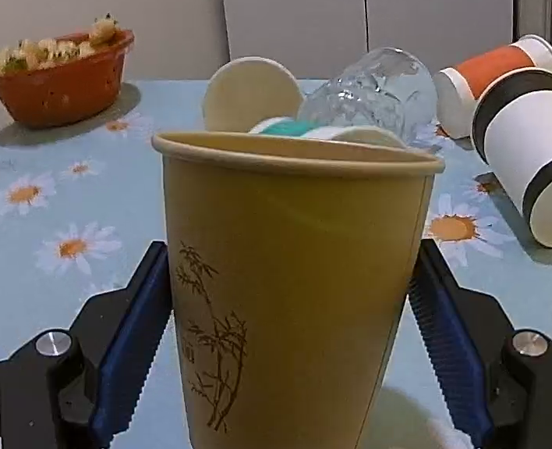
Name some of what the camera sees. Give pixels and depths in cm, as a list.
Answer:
- brown paper cup (289, 301): 9.2 cm

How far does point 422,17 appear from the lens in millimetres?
1422

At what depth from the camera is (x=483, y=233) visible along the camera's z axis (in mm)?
246

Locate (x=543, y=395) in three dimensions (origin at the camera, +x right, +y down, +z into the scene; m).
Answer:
(0.043, 0.030, 0.066)

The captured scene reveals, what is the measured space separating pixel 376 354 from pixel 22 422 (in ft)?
0.253

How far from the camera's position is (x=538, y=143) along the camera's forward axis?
0.712ft

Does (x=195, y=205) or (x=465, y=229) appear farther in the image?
(x=465, y=229)

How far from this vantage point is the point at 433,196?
0.935ft

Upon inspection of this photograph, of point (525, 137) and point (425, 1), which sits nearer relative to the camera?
point (525, 137)

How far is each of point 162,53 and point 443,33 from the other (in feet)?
3.001

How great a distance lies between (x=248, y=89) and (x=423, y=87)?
0.124 meters

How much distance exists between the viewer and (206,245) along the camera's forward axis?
3.68 inches

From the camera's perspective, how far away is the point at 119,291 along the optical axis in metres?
0.099

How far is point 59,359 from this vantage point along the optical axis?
3.00 inches

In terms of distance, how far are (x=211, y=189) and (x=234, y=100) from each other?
0.861 ft

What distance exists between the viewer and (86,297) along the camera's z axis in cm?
23.5

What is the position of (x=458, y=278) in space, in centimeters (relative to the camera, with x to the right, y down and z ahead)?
(8.8, 2.9, 22.1)

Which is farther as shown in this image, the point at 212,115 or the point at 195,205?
the point at 212,115
